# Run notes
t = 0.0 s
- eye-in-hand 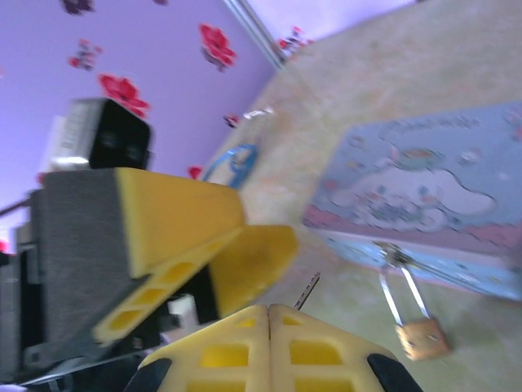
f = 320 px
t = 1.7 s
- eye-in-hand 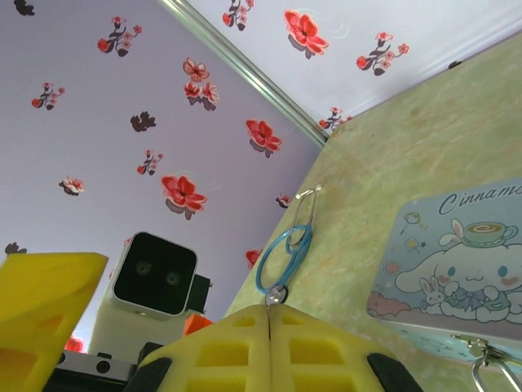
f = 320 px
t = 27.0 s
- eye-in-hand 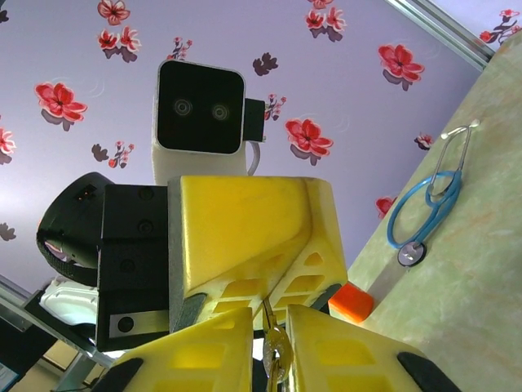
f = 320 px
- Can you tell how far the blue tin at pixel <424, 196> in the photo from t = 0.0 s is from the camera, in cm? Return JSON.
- {"estimate_cm": 23.7}
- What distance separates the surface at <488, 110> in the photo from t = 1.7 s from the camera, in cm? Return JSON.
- {"estimate_cm": 43.2}
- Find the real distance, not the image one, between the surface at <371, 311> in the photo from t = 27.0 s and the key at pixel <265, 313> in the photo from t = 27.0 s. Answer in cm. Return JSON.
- {"estimate_cm": 45.9}
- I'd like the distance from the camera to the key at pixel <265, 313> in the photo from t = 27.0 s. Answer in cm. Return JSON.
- {"estimate_cm": 9.7}
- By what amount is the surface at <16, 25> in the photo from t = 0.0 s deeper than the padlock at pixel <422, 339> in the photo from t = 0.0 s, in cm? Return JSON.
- {"estimate_cm": 34.3}
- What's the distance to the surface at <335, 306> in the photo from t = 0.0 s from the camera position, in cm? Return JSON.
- {"estimate_cm": 31.4}
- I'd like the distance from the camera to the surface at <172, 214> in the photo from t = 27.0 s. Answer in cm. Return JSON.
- {"estimate_cm": 10.1}
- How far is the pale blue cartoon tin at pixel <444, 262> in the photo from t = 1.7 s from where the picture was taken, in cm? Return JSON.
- {"estimate_cm": 24.9}
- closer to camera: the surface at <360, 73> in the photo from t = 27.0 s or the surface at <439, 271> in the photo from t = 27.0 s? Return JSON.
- {"estimate": "surface at <439, 271> in the photo from t = 27.0 s"}
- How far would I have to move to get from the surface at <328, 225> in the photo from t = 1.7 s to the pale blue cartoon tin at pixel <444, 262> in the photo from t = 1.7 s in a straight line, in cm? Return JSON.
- {"estimate_cm": 33.1}
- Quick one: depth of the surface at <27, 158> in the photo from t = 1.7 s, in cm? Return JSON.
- {"estimate_cm": 63.5}
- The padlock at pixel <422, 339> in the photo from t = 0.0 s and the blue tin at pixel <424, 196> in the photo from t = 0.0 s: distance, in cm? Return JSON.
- {"estimate_cm": 10.6}
